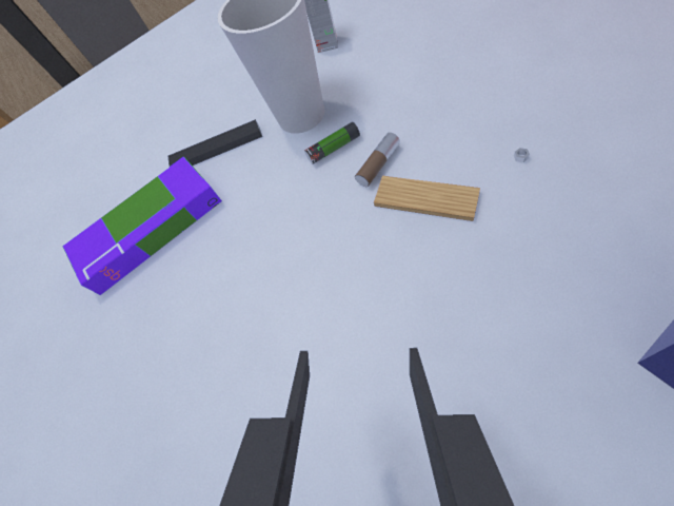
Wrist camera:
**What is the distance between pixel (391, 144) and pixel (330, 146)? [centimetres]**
5.3

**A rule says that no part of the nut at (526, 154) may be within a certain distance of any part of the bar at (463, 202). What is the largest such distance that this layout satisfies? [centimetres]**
4.0

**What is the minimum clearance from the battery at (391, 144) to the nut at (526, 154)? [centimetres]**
9.0

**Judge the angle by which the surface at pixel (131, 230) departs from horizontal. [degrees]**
0

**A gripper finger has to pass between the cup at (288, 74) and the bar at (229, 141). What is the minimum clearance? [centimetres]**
1.8

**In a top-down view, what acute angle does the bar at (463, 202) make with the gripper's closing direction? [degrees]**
19

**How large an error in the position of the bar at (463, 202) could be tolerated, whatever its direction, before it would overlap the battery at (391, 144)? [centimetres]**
0.5

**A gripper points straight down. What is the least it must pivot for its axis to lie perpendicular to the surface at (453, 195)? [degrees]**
0

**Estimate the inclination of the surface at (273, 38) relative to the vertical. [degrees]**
6

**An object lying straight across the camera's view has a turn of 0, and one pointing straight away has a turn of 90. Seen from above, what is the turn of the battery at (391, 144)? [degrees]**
55

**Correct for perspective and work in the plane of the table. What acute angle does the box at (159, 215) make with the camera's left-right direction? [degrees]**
40

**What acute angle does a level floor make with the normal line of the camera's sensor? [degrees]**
59

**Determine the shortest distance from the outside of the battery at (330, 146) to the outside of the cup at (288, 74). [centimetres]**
2.8

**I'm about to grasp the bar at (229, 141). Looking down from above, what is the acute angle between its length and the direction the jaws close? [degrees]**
18

